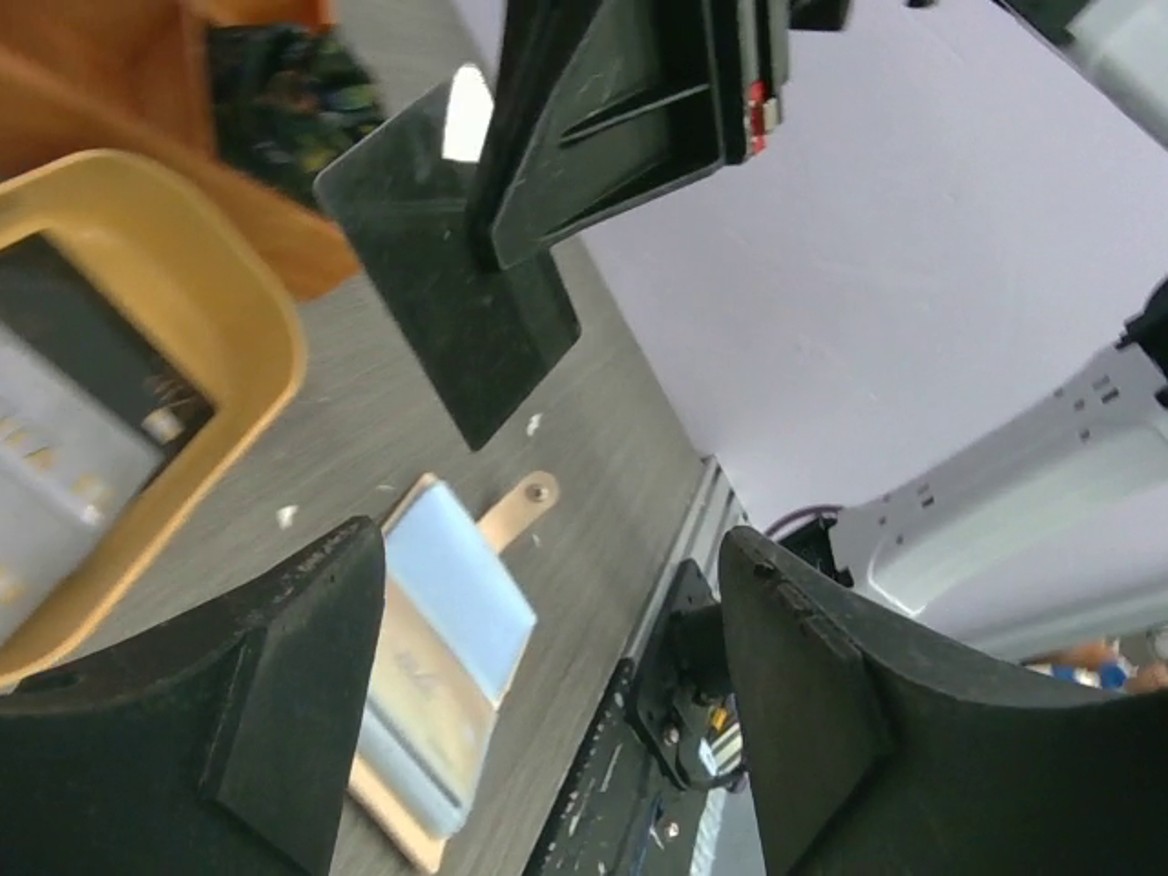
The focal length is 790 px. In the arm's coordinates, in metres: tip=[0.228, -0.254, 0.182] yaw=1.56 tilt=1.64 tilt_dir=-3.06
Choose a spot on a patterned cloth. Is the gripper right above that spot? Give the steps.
Patterned cloth: at (296, 95)
Where the gripper would land: (100, 764)
Offset right in the picture ~ -0.065 m (measured parallel to the ground, though from here the point appears right of the landing spot)
Offset up in the picture ~ 0.232 m
Picture right, in the arm's axes = (cos(yaw), sin(yaw)) = (cos(1.56), sin(1.56)) = (0.011, 1.000)
Picture up, in the arm's axes = (-sin(yaw), cos(yaw)) = (-1.000, 0.011)
Move = offset right * picture right + offset up * picture up = -0.065 * (0.011, 1.000) + 0.232 * (-1.000, 0.011) = (-0.233, -0.062) m
Goal = tip + move = (0.228, -0.254) + (-0.233, -0.062) = (-0.005, -0.316) m
Length of the move = sqrt((-0.233)**2 + (-0.062)**2) = 0.241 m
Lined up (within 0.02 m)? 0.241 >= 0.02, so no
